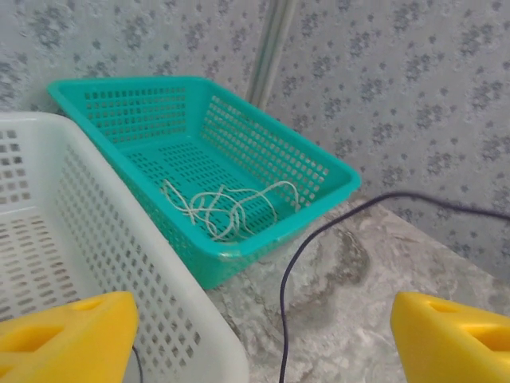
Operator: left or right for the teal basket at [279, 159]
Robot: right
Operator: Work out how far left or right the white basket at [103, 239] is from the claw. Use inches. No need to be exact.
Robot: 5 to the left
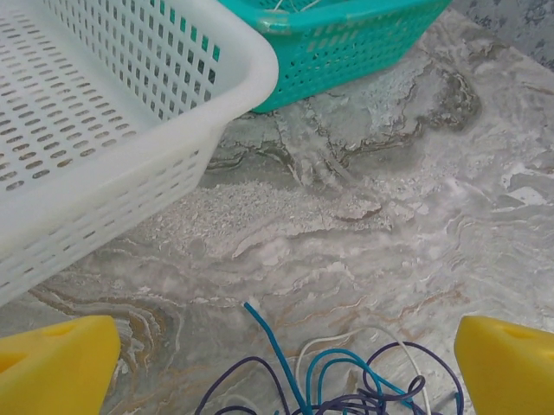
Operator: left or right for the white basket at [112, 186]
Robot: left
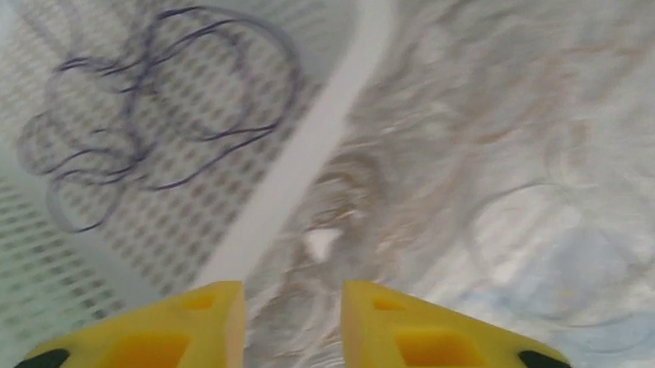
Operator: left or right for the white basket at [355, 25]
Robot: right
